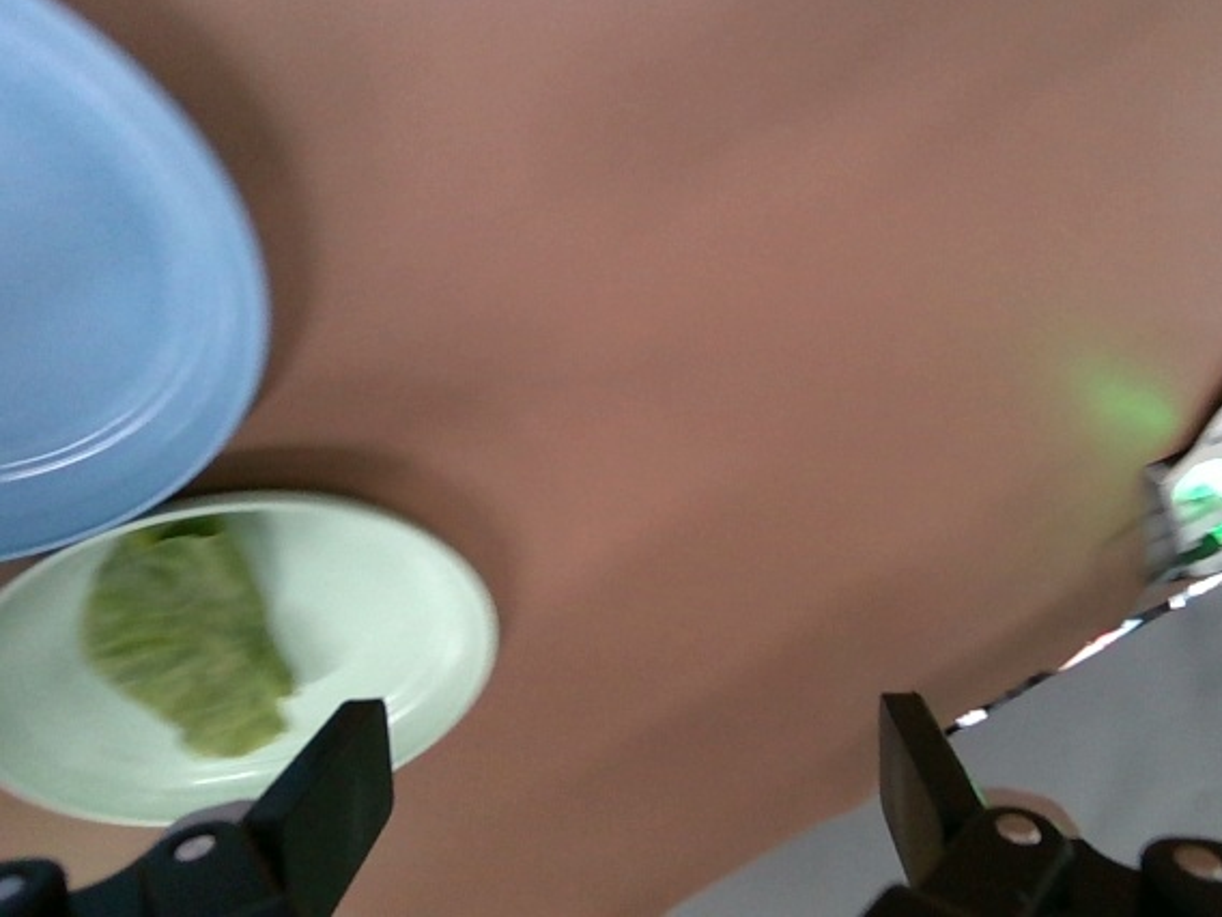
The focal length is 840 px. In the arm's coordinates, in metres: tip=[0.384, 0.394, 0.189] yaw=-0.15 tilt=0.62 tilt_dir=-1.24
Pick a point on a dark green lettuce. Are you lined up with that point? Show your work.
Dark green lettuce: at (175, 621)
Going straight down, the gripper lands at: (493, 268)
Offset right in the image: about -0.146 m
Offset up in the image: about -0.116 m
Image right, in the arm's axes = (cos(yaw), sin(yaw)) = (cos(-0.15), sin(-0.15)) = (0.989, -0.149)
Image up, in the arm's axes = (-sin(yaw), cos(yaw)) = (0.149, 0.989)
Move = offset right * image right + offset up * image up = -0.146 * (0.989, -0.149) + (-0.116) * (0.149, 0.989) = (-0.162, -0.093) m
Goal = tip + move = (0.384, 0.394) + (-0.162, -0.093) = (0.222, 0.301) m
Distance to move = sqrt((-0.162)^2 + (-0.093)^2) = 0.187 m
Lined up (within 0.02 m)? 0.187 >= 0.02, so no
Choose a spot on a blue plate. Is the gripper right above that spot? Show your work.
Blue plate: at (132, 270)
Going straight down, the gripper lands at: (493, 268)
Offset right in the image: about -0.109 m
Offset up in the image: about 0.026 m
Image right, in the arm's axes = (cos(yaw), sin(yaw)) = (cos(-0.15), sin(-0.15)) = (0.989, -0.149)
Image up, in the arm's axes = (-sin(yaw), cos(yaw)) = (0.149, 0.989)
Move = offset right * image right + offset up * image up = -0.109 * (0.989, -0.149) + 0.026 * (0.149, 0.989) = (-0.104, 0.042) m
Goal = tip + move = (0.384, 0.394) + (-0.104, 0.042) = (0.280, 0.436) m
Distance to move = sqrt((-0.104)^2 + 0.042^2) = 0.112 m
Lined up (within 0.02 m)? 0.112 >= 0.02, so no
